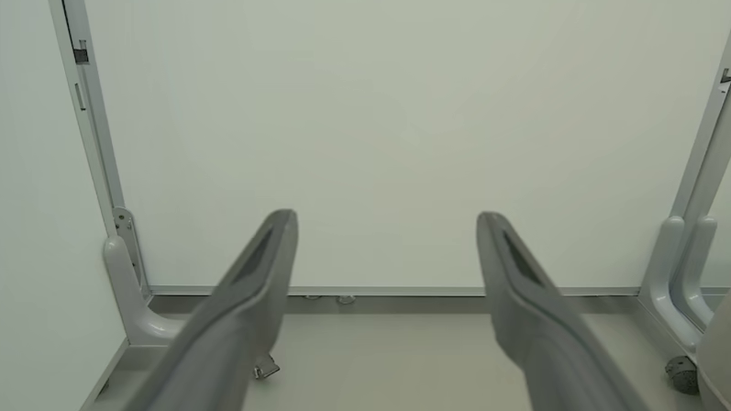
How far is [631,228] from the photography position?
807mm

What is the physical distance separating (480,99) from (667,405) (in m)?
0.575

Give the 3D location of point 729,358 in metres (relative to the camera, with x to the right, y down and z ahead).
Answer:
(0.485, 0.204, 0.575)

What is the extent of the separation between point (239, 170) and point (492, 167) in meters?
0.416

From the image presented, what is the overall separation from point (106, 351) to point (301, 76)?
0.490m

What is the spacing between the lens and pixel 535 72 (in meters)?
0.680

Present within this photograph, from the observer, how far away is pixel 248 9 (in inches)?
24.67

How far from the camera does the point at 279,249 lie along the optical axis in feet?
0.302

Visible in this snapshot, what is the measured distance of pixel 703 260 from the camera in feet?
2.712

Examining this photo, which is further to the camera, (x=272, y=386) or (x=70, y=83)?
(x=272, y=386)

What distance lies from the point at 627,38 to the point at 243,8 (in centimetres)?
56.8

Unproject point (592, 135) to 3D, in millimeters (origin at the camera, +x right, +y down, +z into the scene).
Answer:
(372, -115, 725)

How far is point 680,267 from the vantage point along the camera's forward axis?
837 millimetres

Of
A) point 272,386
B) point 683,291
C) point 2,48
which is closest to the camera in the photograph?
point 2,48

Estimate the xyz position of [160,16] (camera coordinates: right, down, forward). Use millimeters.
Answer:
(-286, -266, 625)

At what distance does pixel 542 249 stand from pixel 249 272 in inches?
31.81

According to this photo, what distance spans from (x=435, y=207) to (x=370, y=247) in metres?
0.135

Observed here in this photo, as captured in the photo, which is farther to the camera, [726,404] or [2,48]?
[726,404]

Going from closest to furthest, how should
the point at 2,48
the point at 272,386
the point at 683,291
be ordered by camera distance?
the point at 2,48 → the point at 272,386 → the point at 683,291

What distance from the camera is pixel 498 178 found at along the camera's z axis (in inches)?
29.64

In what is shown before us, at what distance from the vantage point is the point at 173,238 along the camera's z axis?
78.1 cm

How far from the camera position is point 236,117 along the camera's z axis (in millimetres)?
693
